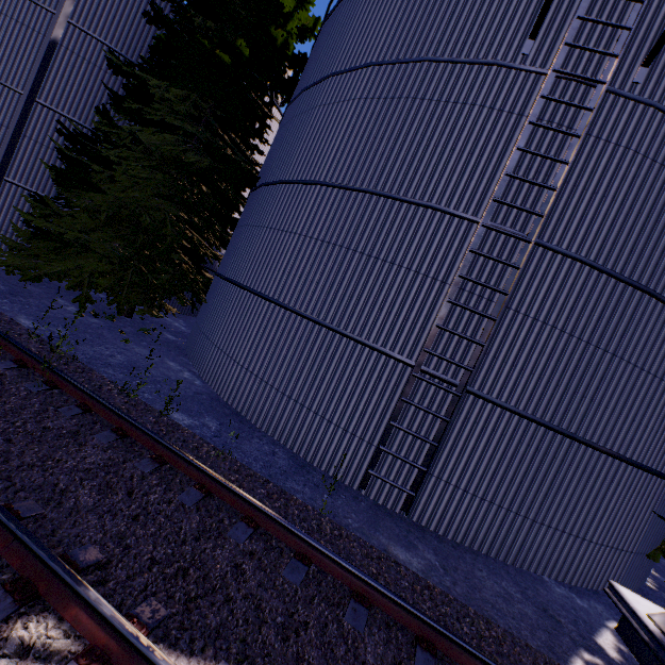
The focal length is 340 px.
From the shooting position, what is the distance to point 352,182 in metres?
7.85

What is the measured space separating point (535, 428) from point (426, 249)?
407cm

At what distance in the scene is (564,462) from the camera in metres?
6.64

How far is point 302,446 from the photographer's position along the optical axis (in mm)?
7316

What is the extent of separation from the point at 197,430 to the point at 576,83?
9.73 m

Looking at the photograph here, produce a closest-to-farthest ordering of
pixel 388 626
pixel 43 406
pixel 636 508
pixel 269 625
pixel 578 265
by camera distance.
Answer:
1. pixel 269 625
2. pixel 388 626
3. pixel 43 406
4. pixel 578 265
5. pixel 636 508

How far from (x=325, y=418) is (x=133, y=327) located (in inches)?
318

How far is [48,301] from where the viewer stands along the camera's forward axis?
10097mm

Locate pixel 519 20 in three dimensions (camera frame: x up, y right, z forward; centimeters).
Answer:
(623, 373, 684)

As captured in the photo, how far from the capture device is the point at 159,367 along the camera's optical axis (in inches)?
346

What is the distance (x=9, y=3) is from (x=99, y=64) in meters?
3.13

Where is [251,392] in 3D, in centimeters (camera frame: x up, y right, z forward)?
(-142, -195, 814)

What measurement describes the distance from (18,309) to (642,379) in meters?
14.1

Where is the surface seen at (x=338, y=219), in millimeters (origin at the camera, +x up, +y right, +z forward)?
(2598, 138, 7837)

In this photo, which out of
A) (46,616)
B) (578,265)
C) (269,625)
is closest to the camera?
(46,616)

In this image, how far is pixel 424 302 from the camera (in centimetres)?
687

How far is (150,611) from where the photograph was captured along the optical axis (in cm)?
274

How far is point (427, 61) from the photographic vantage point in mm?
7463

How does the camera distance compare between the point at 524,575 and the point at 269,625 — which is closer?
the point at 269,625

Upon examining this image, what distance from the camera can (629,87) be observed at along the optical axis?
6.40 meters

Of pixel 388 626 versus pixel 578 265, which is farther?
pixel 578 265

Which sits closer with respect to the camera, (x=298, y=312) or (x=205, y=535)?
(x=205, y=535)

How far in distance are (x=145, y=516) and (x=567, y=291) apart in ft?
24.9
